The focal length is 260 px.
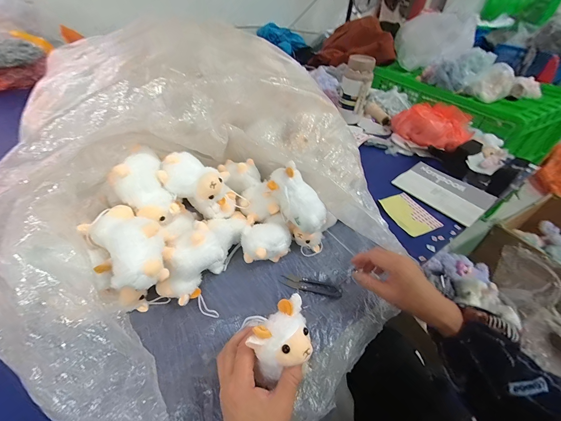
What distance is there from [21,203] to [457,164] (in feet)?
2.861

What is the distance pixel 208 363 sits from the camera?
0.337m

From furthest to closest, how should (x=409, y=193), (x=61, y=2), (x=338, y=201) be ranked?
1. (x=61, y=2)
2. (x=409, y=193)
3. (x=338, y=201)

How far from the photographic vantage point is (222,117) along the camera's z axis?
452mm

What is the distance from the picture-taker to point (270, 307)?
40.0cm

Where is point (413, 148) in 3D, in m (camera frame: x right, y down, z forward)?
(0.410, -0.193, 0.787)

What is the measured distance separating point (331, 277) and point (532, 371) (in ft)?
0.874

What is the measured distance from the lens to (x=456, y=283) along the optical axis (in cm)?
75.6

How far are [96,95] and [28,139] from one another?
0.114 meters

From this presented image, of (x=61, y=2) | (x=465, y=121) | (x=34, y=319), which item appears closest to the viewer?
(x=34, y=319)

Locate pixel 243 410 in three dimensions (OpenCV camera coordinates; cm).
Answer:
(-3.5, 18.8, 24.0)

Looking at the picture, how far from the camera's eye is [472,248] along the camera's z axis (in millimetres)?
1063

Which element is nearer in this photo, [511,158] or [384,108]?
[511,158]

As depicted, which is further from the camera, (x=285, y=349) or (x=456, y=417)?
(x=456, y=417)

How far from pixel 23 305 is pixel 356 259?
392mm

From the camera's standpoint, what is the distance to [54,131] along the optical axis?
0.353 m

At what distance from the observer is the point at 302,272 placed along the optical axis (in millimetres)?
451

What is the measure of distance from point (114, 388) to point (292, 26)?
2902mm

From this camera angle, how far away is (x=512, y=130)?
851 mm

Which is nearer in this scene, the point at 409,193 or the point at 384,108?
the point at 409,193

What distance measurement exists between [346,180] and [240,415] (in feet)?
1.334

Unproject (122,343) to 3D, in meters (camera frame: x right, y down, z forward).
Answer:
(-0.168, 0.142, 0.271)

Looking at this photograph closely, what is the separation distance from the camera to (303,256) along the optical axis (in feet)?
1.580
